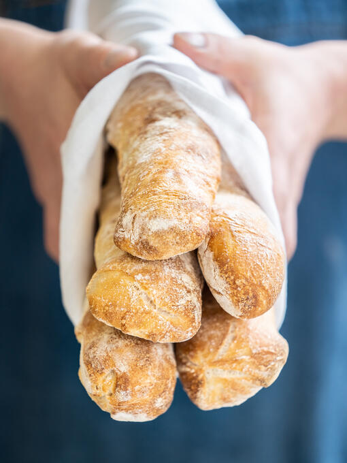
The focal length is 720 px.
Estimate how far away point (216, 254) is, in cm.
39.4
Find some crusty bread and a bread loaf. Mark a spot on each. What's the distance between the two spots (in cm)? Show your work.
Crusty bread: at (142, 283), depth ≈ 38.5 cm
Bread loaf: at (162, 170), depth ≈ 39.8 cm
Offset across the image ≈ 6.2 cm
Depth offset = 39.8 - 38.5 = 1.3 cm
Distance = sqrt(offset across the image^2 + depth offset^2) = sqrt(6.2^2 + 1.3^2) = 6.3 cm
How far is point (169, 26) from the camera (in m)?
0.56
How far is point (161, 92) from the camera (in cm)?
47.5
